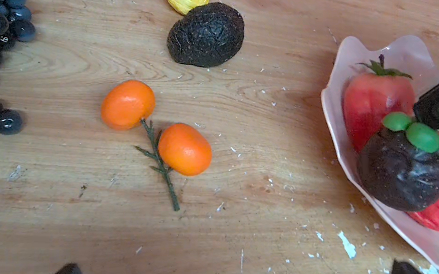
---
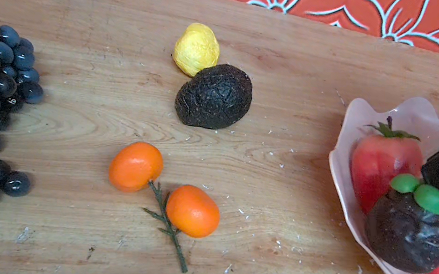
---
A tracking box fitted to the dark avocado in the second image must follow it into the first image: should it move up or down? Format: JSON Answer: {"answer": "up"}
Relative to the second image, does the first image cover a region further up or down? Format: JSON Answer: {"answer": "down"}
